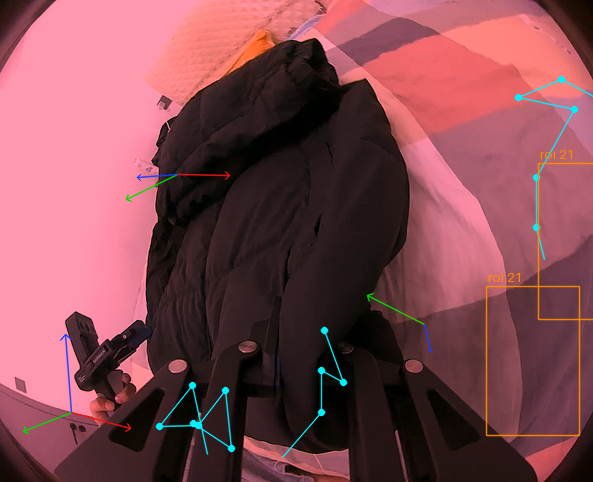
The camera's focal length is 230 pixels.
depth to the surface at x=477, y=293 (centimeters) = 11.9
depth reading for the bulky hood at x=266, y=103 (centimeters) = 22.9
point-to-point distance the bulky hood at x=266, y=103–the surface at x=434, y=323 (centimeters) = 27.5
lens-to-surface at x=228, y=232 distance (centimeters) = 26.9
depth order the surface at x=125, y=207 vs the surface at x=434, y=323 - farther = surface at x=125, y=207
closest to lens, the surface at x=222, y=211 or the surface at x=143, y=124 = surface at x=222, y=211
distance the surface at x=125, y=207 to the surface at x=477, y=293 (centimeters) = 160.4
